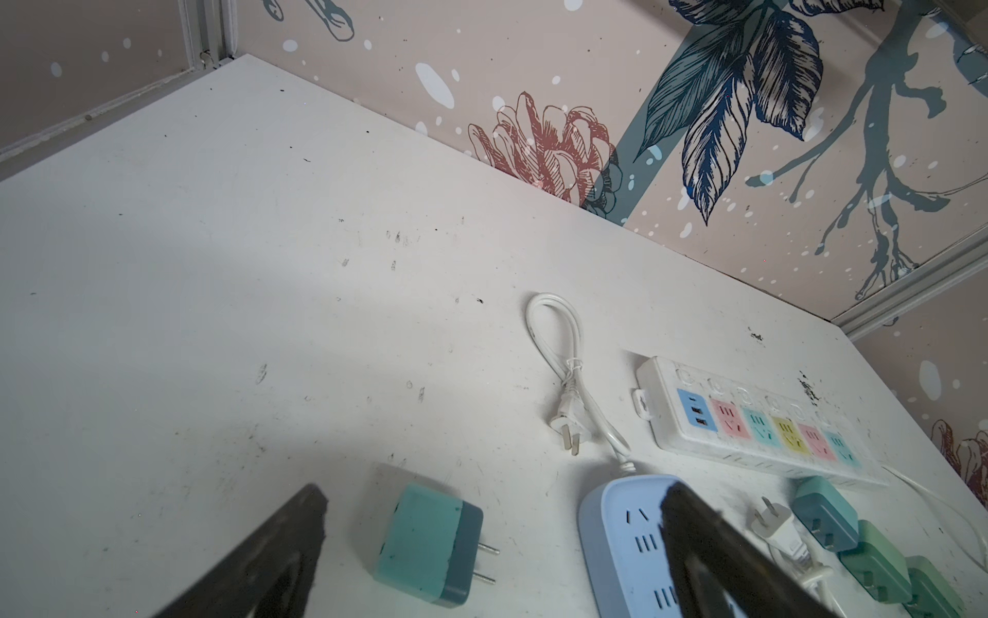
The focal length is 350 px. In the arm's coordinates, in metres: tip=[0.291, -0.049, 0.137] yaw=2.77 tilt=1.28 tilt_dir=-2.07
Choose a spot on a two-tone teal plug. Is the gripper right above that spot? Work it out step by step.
Two-tone teal plug: pixel (427, 541)
Spot straight below the gripper: (398, 574)
Offset right in the picture ≈ 0.011 m
Offset up in the picture ≈ 0.013 m
Picture right, in the arm's axes = (cos(yaw), sin(yaw)) = (cos(2.77), sin(2.77)) = (-0.932, 0.363)
Picture up, in the arm's axes = (-sin(yaw), cos(yaw)) = (-0.363, -0.932)
Move = offset right × picture right + offset up × picture up = 0.011 × (-0.932, 0.363) + 0.013 × (-0.363, -0.932) = (-0.015, -0.008) m
Goal = tip + move = (0.291, -0.049) + (-0.015, -0.008) = (0.276, -0.057) m
Distance to move = √((-0.015)² + (-0.008)²) = 0.017 m
Lined up (within 0.02 m)? 0.017 < 0.02, so yes
